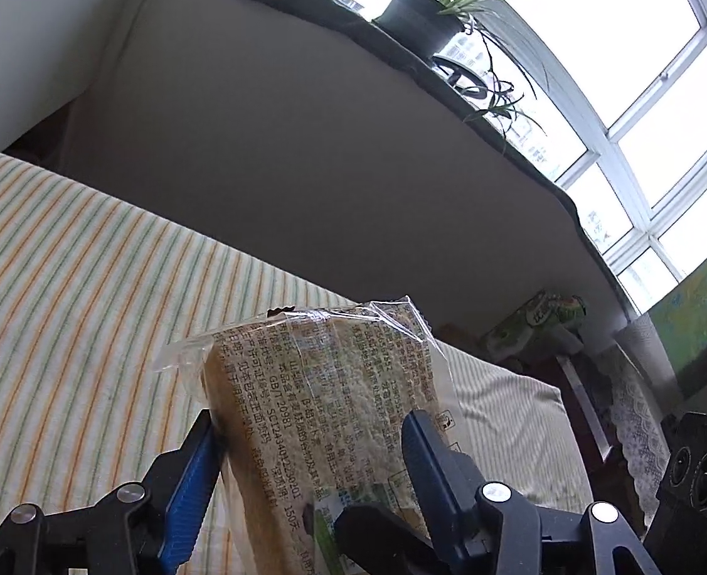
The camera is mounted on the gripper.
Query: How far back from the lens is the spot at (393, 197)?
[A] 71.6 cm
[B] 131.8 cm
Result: A
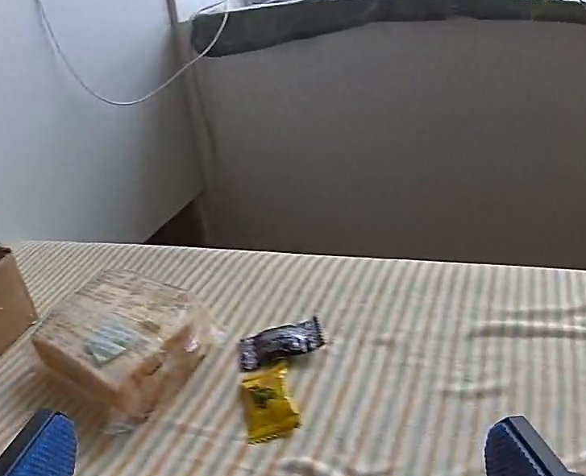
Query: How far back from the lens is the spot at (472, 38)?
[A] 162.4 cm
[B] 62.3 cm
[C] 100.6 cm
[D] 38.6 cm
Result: B
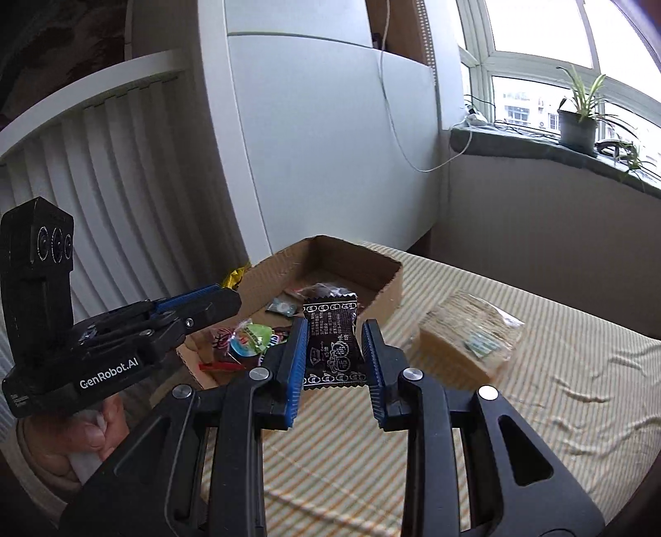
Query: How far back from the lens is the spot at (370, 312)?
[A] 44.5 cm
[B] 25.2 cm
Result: B
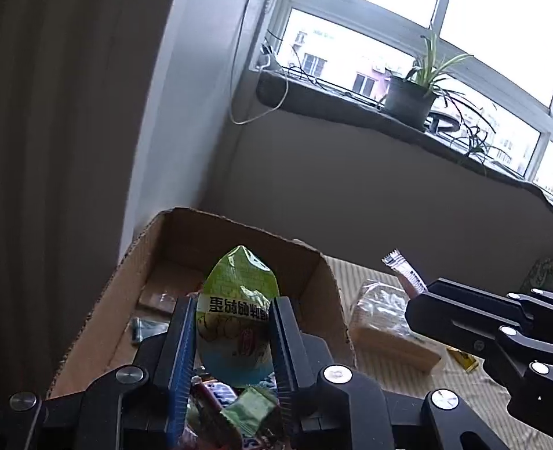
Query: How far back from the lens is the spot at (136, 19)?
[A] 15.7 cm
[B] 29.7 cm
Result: A
